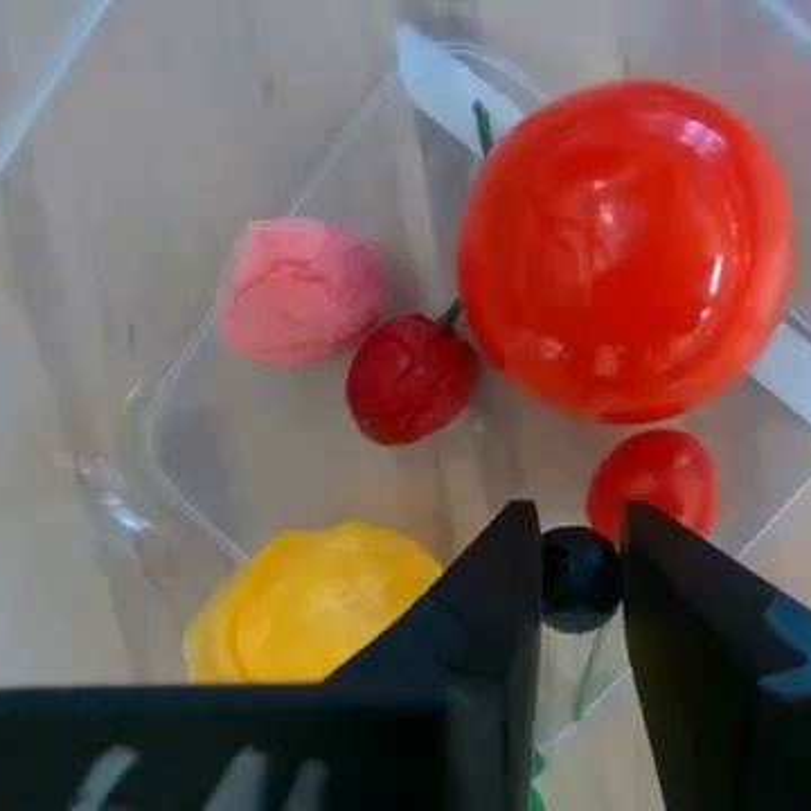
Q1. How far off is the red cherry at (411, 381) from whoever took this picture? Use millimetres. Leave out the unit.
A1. 133

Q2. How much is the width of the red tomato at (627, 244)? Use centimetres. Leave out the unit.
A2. 5

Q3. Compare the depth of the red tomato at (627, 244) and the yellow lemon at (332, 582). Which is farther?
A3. yellow lemon

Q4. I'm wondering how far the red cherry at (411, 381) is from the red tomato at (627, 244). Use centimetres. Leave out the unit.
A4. 5

